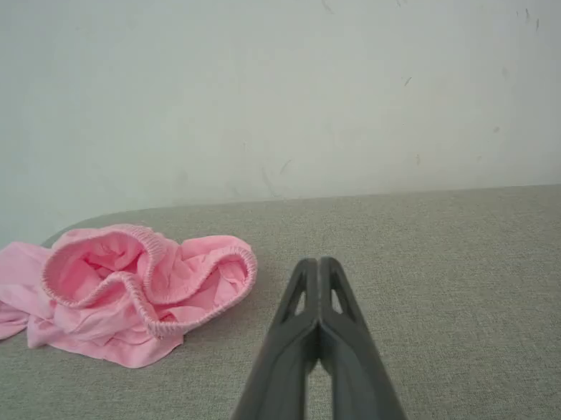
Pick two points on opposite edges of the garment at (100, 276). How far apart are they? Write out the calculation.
Real span ≈ 10.1 cm
Edges: (97, 358), (102, 228)
Span in the image = sqrt((102 - 97)^2 + (358 - 228)^2) = 130 px
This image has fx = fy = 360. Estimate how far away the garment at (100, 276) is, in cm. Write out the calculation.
Distance from the camera = focal length * real span / span in the image = 360 * 10.1 / 130 = 28.0 cm
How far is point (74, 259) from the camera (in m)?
0.273
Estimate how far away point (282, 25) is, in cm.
48.9
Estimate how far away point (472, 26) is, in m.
0.493
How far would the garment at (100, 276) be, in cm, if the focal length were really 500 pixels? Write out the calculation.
Distance from the camera = focal length * real span / span in the image = 500 * 10.1 / 130 = 38.8 cm
